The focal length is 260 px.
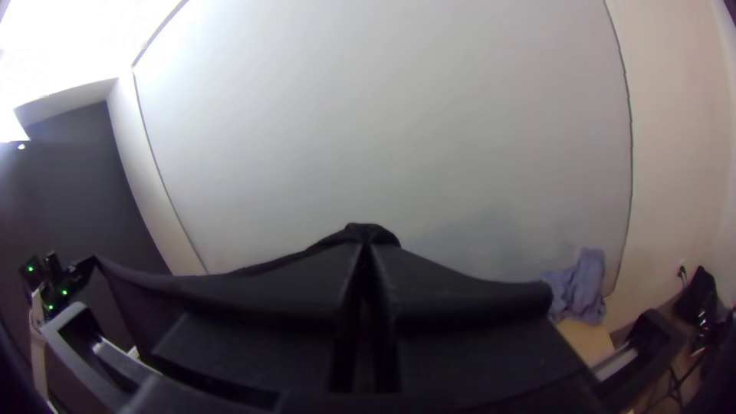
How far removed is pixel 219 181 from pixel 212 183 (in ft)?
0.167

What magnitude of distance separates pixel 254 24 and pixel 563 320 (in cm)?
113.1

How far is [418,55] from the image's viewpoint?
58.8 cm

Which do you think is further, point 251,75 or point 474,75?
point 251,75

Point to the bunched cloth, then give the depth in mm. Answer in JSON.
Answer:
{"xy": [579, 288], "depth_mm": 379}

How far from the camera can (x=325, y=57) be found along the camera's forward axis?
64.6cm

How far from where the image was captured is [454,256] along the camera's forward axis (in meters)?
0.738

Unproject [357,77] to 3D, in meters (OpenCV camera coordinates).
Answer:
(-0.028, -0.253, 0.643)

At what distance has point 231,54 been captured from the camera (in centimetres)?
71.1

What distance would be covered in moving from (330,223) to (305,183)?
0.479ft

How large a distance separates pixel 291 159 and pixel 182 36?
0.715 metres

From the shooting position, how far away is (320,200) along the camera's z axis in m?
0.793

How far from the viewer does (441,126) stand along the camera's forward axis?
24.89 inches

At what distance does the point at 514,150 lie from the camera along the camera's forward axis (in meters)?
0.600

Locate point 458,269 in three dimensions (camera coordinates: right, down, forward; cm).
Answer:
(27.7, 29.1, 74.7)

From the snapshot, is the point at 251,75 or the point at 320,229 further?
the point at 320,229

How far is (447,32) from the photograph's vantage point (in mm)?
550

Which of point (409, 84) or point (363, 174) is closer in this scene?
point (409, 84)
